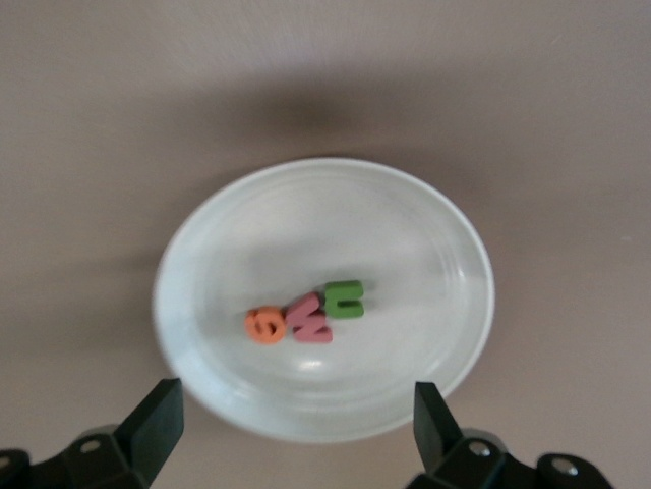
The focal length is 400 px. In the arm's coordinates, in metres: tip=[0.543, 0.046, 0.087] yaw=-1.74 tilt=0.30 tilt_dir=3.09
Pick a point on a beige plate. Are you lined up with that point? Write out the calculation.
Beige plate: at (426, 234)
Spot straight below the gripper: (303, 283)
Gap right in the picture ≈ 0.072 m
Gap up in the picture ≈ 0.034 m
Picture right, in the arm's axes = (cos(yaw), sin(yaw)) = (cos(-1.74), sin(-1.74)) = (-0.168, -0.986)
Picture up, in the arm's axes = (-sin(yaw), cos(yaw)) = (0.986, -0.168)
Move = gap right * picture right + gap up * picture up = 0.072 * (-0.168, -0.986) + 0.034 * (0.986, -0.168) = (0.021, -0.077) m
Target = tip + move = (0.543, 0.046) + (0.021, -0.077) = (0.564, -0.031) m
Length of the move = sqrt(0.021^2 + (-0.077)^2) = 0.080 m
Lined up (within 0.02 m)? 0.080 >= 0.02, so no
